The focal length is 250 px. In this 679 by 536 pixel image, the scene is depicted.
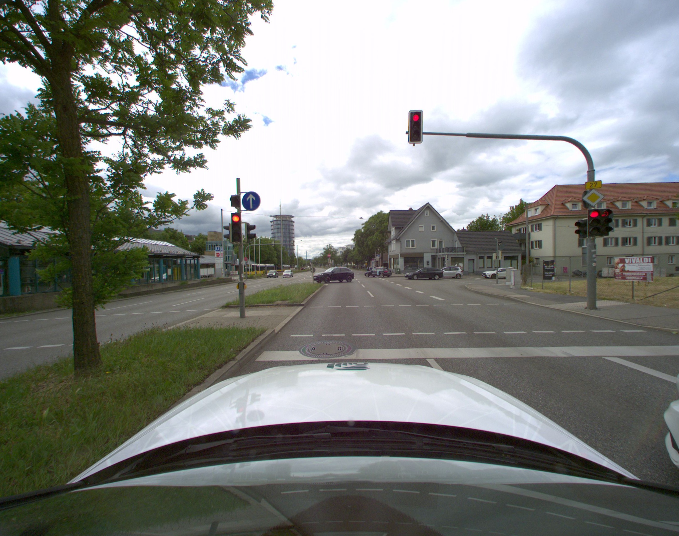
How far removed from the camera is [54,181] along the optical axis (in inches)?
114

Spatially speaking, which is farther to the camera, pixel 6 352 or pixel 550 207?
pixel 550 207

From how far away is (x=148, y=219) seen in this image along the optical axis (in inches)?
157

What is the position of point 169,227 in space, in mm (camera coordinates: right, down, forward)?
(-2560, -568, 3713)

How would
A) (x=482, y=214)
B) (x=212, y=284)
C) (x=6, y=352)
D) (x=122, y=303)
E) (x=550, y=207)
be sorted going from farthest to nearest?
(x=482, y=214), (x=550, y=207), (x=212, y=284), (x=122, y=303), (x=6, y=352)

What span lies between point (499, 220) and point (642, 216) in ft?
69.8

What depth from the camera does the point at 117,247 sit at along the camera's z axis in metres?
3.52

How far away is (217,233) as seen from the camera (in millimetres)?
67161

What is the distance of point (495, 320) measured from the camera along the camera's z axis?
279 inches

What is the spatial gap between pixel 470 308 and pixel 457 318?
82.9 inches

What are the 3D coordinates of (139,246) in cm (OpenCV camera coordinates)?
(-288, -27, 357)

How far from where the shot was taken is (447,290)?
1575 centimetres

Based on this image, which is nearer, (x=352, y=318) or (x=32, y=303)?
(x=352, y=318)

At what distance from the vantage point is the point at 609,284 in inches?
553

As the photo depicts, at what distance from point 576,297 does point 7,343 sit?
17.9 meters

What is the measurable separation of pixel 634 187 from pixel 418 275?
4483cm

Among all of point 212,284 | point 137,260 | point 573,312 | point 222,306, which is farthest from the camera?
point 212,284

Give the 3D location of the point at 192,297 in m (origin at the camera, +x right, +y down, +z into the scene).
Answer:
(-9.39, 1.90, 15.68)

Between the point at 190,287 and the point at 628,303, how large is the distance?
2928cm

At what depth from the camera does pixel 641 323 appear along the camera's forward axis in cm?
644

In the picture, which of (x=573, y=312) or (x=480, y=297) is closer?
(x=573, y=312)

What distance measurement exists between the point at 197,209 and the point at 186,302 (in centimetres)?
1113

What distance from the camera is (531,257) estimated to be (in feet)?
142
